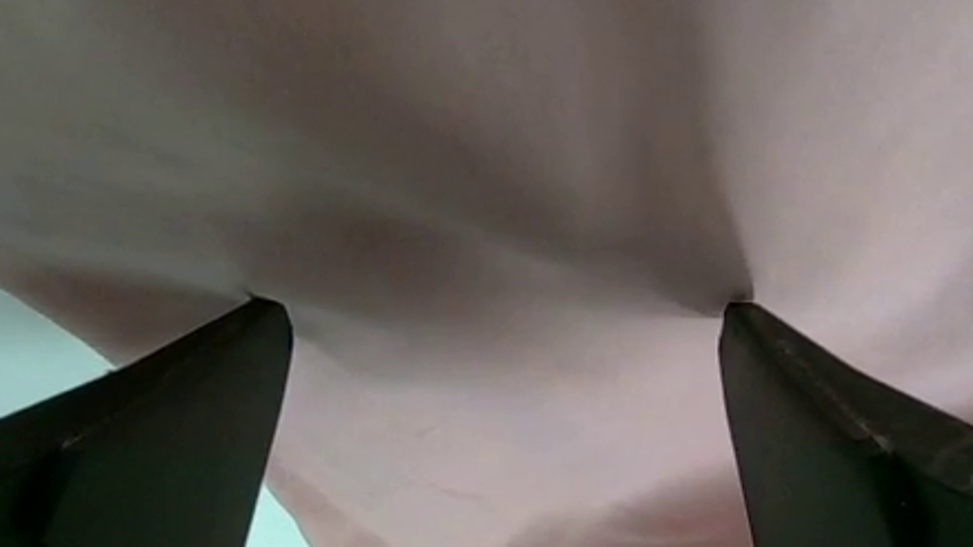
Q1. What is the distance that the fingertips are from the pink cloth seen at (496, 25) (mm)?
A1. 58 mm

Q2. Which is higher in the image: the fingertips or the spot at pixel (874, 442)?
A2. the fingertips

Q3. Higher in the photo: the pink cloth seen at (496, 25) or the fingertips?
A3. the pink cloth seen at (496, 25)

